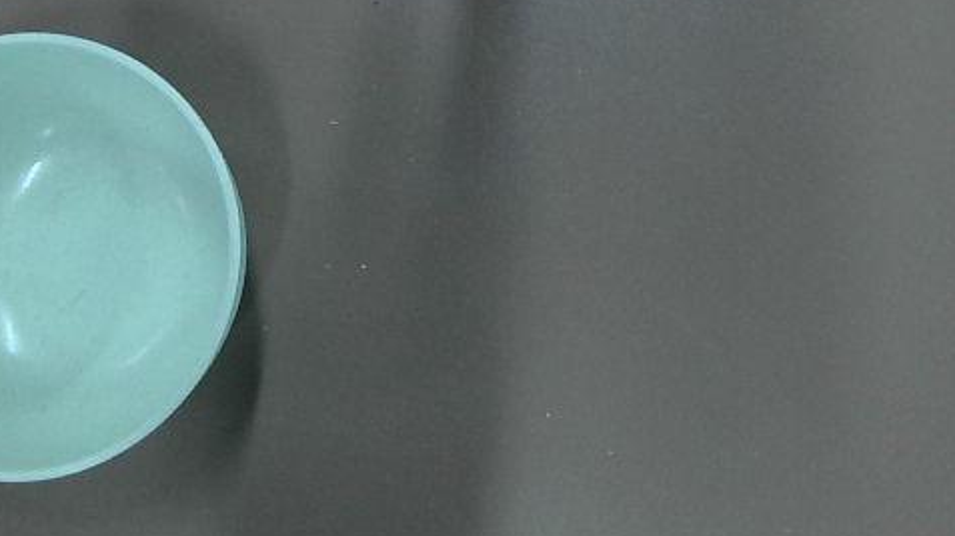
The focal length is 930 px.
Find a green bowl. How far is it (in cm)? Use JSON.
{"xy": [29, 255], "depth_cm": 34.0}
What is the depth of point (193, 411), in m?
0.332
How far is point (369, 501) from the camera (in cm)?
32.2
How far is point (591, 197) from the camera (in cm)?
32.8
